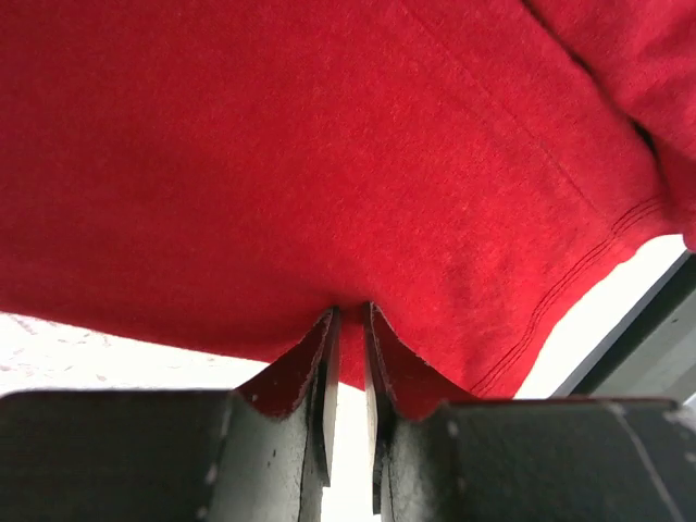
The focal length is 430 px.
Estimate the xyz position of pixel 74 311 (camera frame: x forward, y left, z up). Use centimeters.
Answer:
(11.7, 7.7, -1.3)

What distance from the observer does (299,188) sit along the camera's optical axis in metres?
0.119

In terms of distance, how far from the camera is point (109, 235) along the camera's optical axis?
4.29 inches

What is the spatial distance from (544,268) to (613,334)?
4.02 inches

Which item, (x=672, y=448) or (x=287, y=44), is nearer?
(x=672, y=448)

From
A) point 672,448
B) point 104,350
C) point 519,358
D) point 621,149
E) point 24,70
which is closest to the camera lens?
point 672,448

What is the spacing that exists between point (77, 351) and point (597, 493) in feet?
0.457

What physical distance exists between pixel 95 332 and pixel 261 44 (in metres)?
0.093

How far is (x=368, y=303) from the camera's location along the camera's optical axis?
0.146 meters

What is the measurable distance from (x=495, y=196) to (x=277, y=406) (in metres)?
0.107

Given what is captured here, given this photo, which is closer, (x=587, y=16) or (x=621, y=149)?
(x=587, y=16)

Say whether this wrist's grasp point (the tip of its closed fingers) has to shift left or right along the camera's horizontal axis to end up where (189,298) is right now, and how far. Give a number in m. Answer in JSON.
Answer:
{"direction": "left", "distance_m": 0.047}

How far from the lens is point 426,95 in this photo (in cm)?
11.9

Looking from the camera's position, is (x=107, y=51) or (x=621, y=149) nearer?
(x=107, y=51)

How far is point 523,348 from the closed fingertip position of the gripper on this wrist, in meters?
0.088

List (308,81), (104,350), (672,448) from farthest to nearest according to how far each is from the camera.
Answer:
(104,350), (308,81), (672,448)

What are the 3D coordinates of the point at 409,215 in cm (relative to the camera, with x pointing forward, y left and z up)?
(13.6, -1.8, 1.5)

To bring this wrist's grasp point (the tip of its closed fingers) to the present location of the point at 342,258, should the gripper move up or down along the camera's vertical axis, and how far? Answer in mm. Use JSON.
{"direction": "up", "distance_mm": 20}

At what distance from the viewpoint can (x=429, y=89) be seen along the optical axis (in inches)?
4.65

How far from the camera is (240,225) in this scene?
0.119 metres

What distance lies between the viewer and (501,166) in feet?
0.458

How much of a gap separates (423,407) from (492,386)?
13.8 centimetres

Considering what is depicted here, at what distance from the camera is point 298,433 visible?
56mm

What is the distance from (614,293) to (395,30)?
17.2cm

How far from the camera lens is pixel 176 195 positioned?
11.0 centimetres

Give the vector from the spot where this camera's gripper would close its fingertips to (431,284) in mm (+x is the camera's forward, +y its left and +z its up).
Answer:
(4, -29, 11)

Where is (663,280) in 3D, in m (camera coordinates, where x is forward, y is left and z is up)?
(0.219, -0.161, -0.009)
